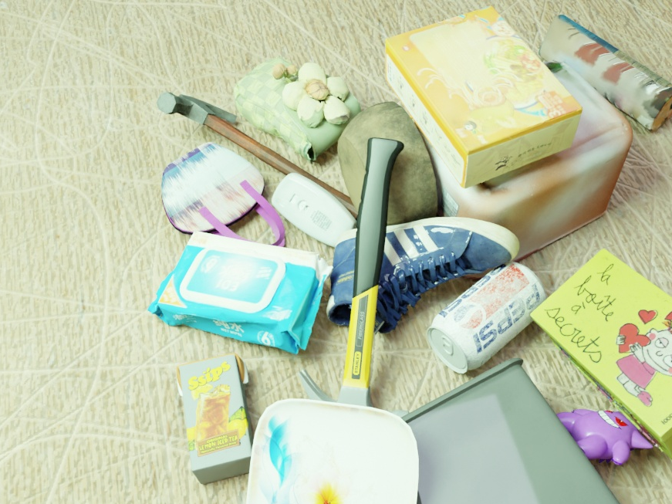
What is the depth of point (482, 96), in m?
0.77
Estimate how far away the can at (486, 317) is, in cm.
83.5
